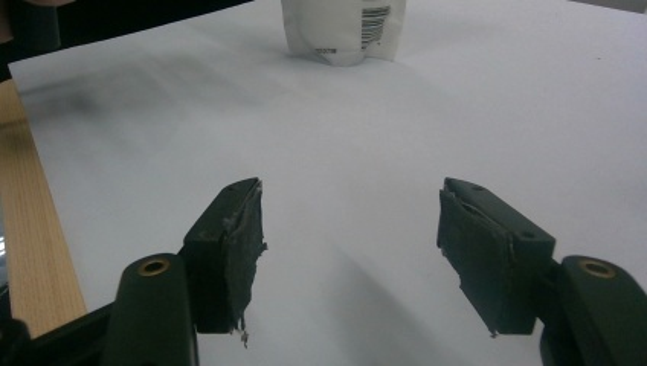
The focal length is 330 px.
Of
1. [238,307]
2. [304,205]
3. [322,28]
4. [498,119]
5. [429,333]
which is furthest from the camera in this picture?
[322,28]

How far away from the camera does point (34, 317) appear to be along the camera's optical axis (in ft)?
0.456

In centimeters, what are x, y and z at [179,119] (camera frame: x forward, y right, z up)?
(23.4, -10.1, 4.4)

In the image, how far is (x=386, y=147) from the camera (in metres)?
0.201

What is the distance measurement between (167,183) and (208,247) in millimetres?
137

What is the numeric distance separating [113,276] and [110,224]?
0.109ft

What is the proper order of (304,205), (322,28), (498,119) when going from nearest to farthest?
1. (304,205)
2. (498,119)
3. (322,28)

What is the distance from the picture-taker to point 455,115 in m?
0.221

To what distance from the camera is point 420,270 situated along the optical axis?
0.465ft

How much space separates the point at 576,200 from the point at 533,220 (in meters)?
0.029

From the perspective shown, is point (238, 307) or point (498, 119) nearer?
point (238, 307)

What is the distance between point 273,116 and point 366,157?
2.98 inches

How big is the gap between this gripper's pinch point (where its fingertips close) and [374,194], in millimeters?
64

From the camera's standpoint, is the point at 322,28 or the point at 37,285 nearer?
the point at 37,285

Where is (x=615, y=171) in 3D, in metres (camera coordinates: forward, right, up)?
(0.177, 0.157, 0.006)

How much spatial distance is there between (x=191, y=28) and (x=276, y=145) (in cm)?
23.3

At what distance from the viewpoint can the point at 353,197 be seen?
0.569 feet

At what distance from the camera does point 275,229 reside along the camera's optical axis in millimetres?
161

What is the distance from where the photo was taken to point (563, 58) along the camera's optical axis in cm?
26.8

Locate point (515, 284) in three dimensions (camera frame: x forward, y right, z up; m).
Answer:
(0.069, 0.040, -0.021)

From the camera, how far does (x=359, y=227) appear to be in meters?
0.159

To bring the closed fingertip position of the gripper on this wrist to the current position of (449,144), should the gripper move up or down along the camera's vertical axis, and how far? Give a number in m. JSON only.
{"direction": "up", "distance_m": 0.030}

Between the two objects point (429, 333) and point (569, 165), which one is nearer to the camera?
point (429, 333)

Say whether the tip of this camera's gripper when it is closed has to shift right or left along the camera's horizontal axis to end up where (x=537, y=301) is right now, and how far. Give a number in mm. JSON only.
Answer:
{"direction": "right", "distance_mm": 36}

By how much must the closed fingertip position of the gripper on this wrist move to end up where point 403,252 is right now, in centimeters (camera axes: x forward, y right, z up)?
(3.6, 2.7, -2.5)

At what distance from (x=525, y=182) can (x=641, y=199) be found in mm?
52

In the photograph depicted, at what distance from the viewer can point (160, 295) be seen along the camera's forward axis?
0.194 feet
